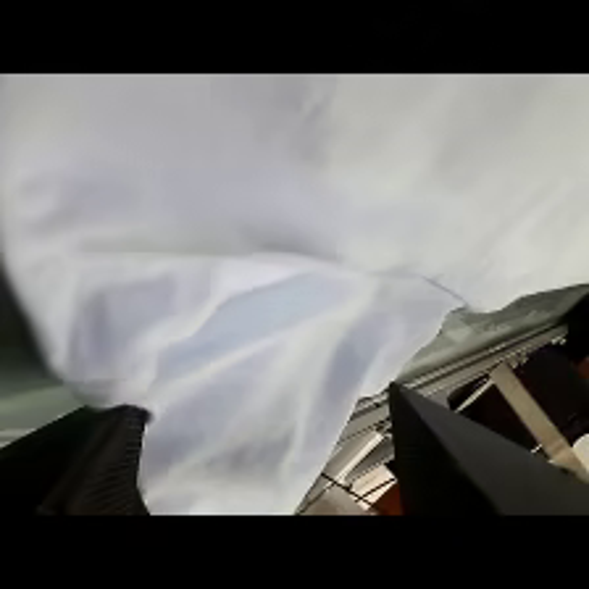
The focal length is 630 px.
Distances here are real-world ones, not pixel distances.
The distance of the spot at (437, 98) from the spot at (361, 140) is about 2.5 centimetres.
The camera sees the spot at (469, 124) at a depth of 18.5 centimetres.
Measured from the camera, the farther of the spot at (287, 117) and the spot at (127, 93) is the spot at (287, 117).
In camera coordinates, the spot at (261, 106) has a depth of 12.8 centimetres.
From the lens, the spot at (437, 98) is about 16.4 centimetres away.
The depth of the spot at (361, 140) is 15.8 centimetres.
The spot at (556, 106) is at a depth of 21.1 centimetres.
